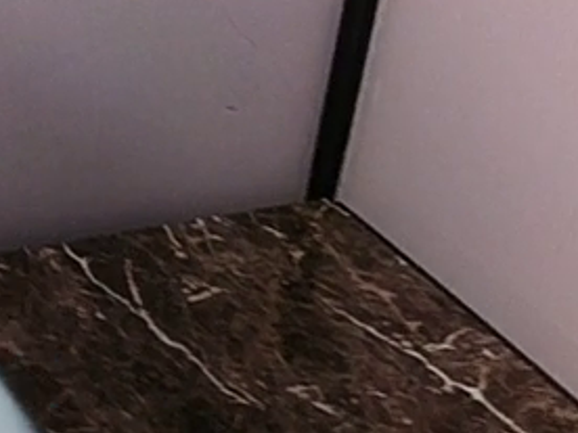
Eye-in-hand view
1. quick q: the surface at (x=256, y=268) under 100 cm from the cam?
Yes
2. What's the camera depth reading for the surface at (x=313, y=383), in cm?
Approximately 60.9 cm
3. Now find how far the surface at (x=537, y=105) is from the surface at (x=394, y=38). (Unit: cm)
Approximately 21.9 cm
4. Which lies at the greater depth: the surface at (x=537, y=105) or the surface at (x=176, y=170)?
The surface at (x=176, y=170)
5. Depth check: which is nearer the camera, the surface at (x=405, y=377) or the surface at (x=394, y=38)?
The surface at (x=405, y=377)
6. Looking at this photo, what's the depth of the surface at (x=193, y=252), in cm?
Approximately 75.1 cm
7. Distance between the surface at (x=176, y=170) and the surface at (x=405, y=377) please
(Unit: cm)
Approximately 36.9 cm
